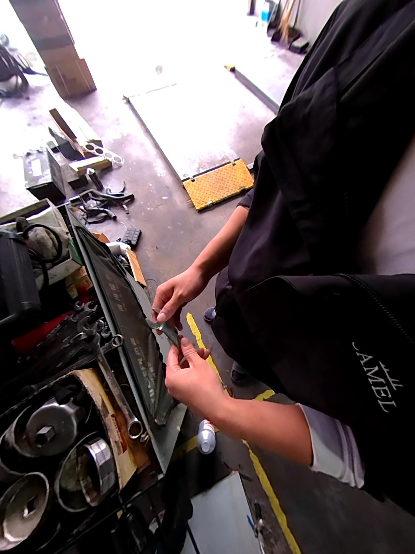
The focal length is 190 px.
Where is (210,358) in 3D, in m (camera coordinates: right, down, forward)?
(0.021, 0.556, 1.316)

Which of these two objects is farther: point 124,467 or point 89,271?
point 89,271

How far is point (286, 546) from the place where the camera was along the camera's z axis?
3.253 feet

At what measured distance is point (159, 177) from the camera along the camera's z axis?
1985 mm

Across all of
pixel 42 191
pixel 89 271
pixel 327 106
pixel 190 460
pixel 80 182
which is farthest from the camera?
pixel 80 182

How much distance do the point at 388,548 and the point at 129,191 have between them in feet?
10.101

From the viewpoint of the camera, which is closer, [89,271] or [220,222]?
[89,271]

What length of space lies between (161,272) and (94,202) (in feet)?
3.342

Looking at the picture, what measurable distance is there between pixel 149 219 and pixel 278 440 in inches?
71.48

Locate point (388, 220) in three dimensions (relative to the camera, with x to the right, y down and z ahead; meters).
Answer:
(0.146, -0.046, 0.155)

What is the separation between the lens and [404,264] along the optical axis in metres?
0.151

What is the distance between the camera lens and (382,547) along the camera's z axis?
106.1 cm

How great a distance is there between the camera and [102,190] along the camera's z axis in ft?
6.138

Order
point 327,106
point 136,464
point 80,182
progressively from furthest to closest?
point 80,182 > point 136,464 > point 327,106

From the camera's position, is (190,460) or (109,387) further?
(190,460)

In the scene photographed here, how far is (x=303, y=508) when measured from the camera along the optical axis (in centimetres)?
113.0

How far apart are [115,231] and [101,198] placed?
1.456 ft

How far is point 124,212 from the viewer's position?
182.7 cm

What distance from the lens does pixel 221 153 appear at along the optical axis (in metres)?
1.929

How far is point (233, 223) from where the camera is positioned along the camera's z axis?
0.415m

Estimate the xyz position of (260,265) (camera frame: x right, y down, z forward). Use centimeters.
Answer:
(6.9, -1.4, 24.8)

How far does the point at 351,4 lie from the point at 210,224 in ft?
5.206

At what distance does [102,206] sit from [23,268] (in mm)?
1694
